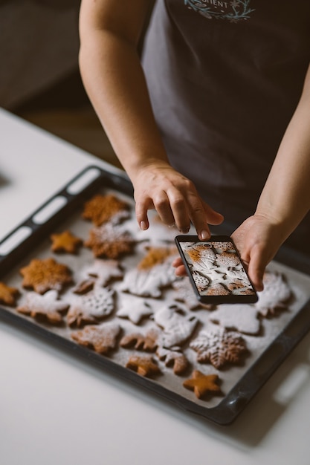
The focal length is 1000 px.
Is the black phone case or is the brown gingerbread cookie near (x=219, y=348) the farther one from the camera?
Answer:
the brown gingerbread cookie
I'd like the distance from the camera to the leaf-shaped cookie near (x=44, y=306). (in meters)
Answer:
1.4 m
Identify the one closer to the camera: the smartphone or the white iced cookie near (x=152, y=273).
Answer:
the smartphone
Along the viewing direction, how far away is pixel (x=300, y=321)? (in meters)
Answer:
1.5 m
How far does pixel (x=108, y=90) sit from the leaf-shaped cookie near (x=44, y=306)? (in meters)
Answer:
0.3 m
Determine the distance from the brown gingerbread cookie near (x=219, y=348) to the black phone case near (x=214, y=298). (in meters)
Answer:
0.2 m
